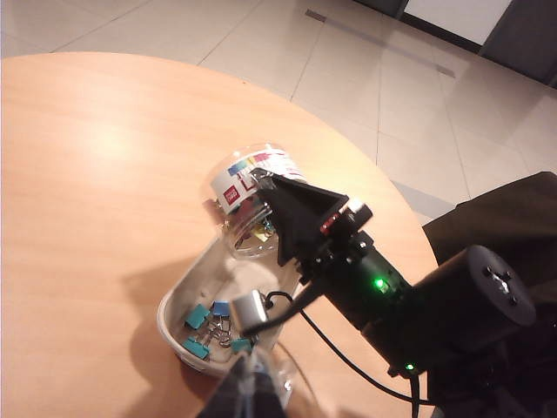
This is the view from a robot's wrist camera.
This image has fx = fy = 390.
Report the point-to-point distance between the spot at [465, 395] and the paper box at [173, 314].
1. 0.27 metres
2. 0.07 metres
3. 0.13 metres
1
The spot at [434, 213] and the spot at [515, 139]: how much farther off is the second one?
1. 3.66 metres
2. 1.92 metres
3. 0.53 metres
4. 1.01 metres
4
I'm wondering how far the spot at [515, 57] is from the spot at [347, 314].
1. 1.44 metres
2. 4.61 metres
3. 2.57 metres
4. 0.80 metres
2
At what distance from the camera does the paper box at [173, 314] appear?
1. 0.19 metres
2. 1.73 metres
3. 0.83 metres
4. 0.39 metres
4
